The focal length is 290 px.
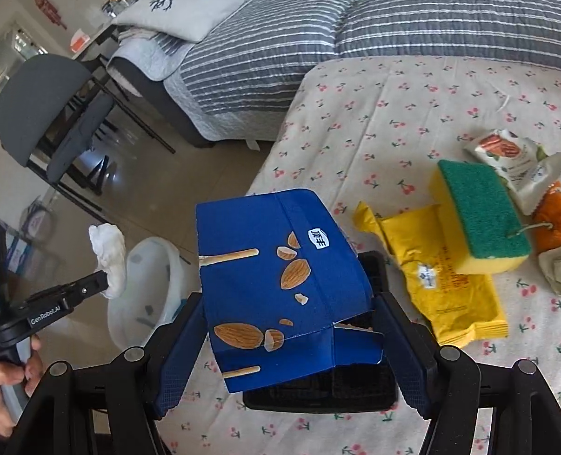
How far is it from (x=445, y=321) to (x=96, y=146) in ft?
9.197

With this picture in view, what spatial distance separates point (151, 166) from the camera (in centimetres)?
127.3

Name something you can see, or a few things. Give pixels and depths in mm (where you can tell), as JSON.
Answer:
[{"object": "blue almond snack box", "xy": [277, 286], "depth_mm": 114}, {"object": "yellow-green sponge", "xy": [481, 217], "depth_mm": 159}, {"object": "white snack packet", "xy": [510, 156], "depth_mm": 201}, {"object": "yellow wrapper", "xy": [440, 273], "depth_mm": 192}, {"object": "orange peel", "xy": [553, 219]}]

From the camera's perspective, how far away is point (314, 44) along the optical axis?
425mm

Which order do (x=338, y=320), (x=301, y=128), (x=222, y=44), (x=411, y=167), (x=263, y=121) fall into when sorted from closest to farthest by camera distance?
(x=338, y=320), (x=411, y=167), (x=301, y=128), (x=222, y=44), (x=263, y=121)

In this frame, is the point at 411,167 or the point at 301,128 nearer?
the point at 411,167

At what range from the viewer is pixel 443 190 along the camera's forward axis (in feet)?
0.614

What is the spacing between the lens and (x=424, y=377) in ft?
0.208

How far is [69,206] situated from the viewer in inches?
71.40

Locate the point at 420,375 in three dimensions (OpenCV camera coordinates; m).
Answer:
(0.038, 0.041, 0.065)

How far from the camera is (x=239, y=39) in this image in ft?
1.717

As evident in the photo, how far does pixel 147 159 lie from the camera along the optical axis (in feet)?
4.431

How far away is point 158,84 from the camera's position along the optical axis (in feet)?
2.413

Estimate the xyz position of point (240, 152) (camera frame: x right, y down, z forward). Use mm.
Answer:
(-137, -256, 953)

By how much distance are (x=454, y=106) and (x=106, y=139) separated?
257.2 cm

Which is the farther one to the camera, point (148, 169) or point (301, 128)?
point (148, 169)

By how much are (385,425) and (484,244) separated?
146 millimetres

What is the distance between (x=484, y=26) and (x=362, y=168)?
295 mm
